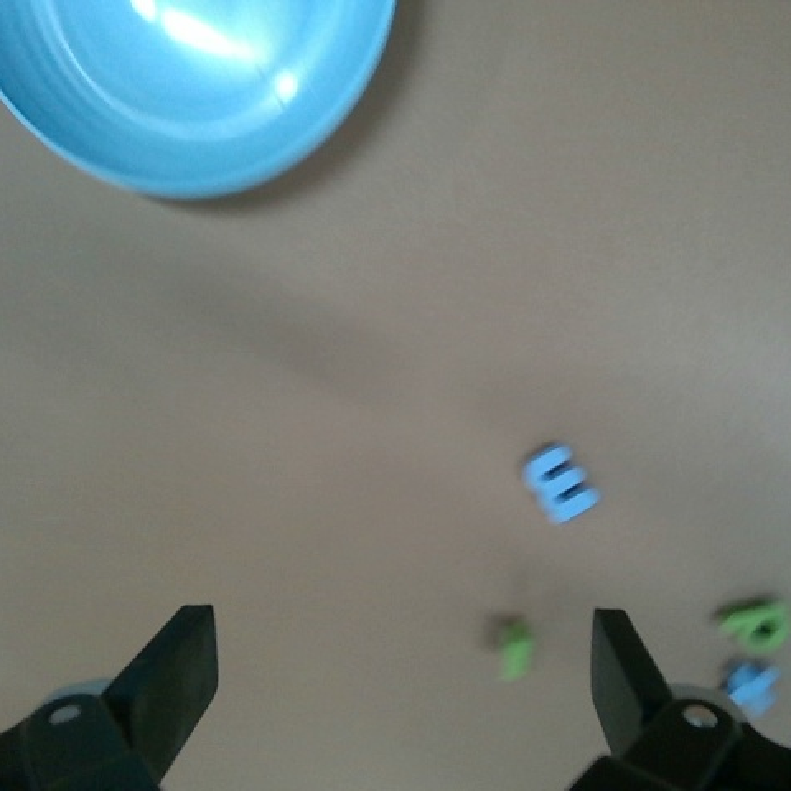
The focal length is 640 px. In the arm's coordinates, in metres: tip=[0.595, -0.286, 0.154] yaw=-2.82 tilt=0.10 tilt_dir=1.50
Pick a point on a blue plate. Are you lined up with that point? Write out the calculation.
Blue plate: at (172, 98)
Going straight down, the gripper lands at: (436, 463)
Gap right in the picture ≈ -0.118 m
Gap up in the picture ≈ 0.178 m
Picture right, in the arm's axes = (cos(yaw), sin(yaw)) = (cos(-2.82), sin(-2.82)) = (-0.949, -0.316)
Picture up, in the arm's axes = (-sin(yaw), cos(yaw)) = (0.316, -0.949)
Move = gap right · picture right + gap up · picture up = -0.118 · (-0.949, -0.316) + 0.178 · (0.316, -0.949) = (0.168, -0.132) m
Target = tip + move = (0.595, -0.286) + (0.168, -0.132) = (0.763, -0.418) m
Distance to move = √(0.168² + (-0.132)²) = 0.214 m
Lined up (within 0.02 m)? 0.214 ≥ 0.02, so no
